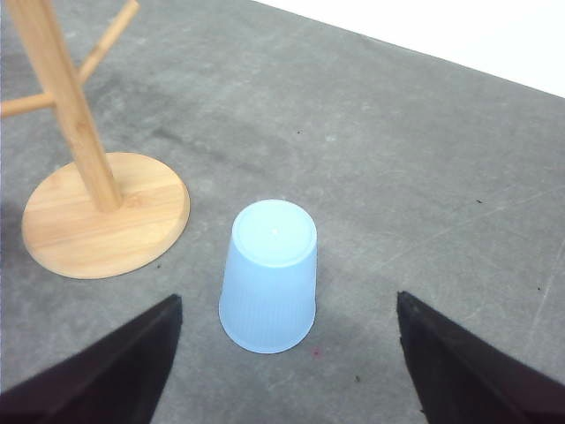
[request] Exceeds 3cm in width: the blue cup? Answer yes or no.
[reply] yes
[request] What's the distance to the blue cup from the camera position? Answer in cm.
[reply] 27.1
